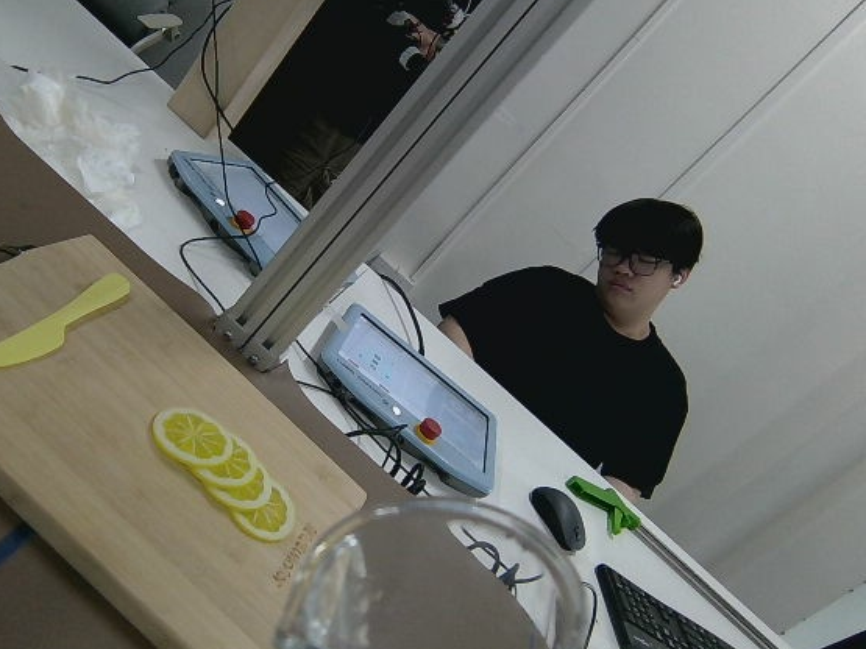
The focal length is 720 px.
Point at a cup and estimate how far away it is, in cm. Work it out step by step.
Pixel: (423, 590)
Opposite edges: (291, 591), (581, 591)
Size in pixels = 581 - 291 = 290 px
Real size ~ 8.8 cm
Depth = focal length * real size / size in pixels = 720 * 8.8 / 290 = 21.8 cm
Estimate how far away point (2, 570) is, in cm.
38.0
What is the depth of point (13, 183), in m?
0.632
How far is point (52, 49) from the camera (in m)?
1.140
